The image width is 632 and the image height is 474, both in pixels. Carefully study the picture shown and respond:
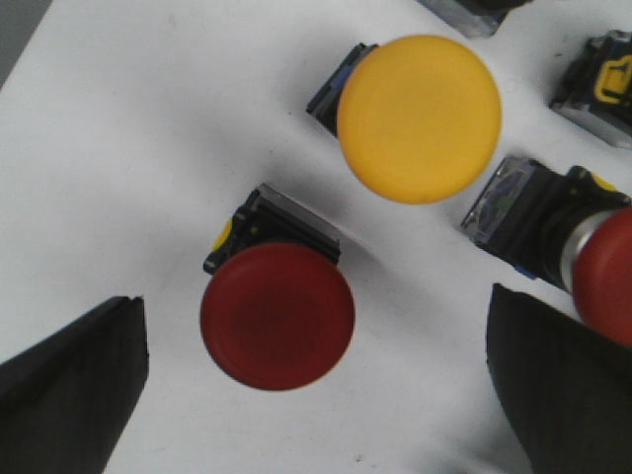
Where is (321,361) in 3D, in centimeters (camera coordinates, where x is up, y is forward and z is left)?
(-3.7, 12.4, -0.1)

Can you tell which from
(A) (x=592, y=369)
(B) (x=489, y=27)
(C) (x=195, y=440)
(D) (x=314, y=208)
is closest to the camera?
(A) (x=592, y=369)

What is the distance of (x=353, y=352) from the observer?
209 millimetres

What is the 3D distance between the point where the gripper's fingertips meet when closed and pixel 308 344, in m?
0.006

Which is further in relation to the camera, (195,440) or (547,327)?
(195,440)

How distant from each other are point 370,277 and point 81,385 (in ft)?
0.426

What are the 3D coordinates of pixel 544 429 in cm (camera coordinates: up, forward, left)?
(-4.2, 9.7, -4.5)

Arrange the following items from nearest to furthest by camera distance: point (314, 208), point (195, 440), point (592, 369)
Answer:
point (592, 369)
point (314, 208)
point (195, 440)

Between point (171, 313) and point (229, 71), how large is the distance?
9.8 cm

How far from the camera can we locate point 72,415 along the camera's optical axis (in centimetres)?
8.6

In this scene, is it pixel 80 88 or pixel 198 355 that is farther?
pixel 198 355

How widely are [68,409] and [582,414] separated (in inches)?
3.47

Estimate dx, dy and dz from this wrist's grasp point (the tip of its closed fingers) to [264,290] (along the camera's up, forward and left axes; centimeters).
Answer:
(1.5, 0.2, 1.2)

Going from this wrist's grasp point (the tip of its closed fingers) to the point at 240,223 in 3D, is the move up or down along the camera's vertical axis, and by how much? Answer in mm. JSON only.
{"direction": "up", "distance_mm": 31}

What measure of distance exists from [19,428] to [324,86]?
0.433 feet

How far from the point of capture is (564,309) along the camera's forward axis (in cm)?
21.1

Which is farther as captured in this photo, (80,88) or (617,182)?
(617,182)

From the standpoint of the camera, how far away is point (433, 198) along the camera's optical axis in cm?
11.6

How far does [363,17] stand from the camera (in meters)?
0.174

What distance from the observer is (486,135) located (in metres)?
0.113

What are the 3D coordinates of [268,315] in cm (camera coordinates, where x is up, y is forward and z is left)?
(-2.4, 11.9, 1.2)

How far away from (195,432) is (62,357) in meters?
0.148

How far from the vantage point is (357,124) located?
0.110 meters

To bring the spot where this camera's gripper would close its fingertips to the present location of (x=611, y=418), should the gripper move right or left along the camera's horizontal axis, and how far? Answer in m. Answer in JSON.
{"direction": "right", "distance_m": 0.046}

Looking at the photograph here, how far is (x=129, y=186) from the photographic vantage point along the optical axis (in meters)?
0.184

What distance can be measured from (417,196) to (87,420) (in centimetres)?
8.2

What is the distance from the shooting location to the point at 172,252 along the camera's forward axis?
192 mm
